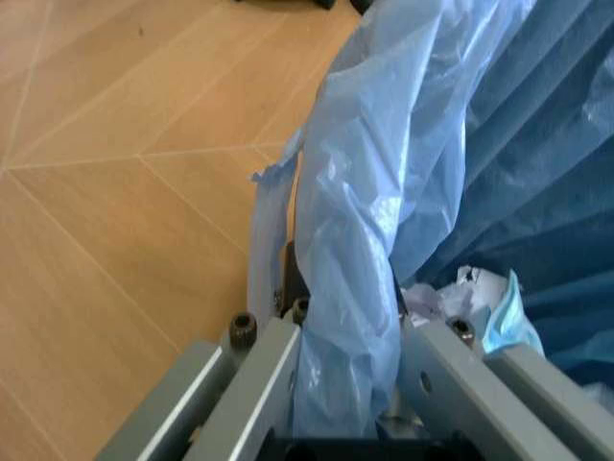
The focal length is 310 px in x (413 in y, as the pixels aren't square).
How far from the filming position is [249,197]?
1.719 ft
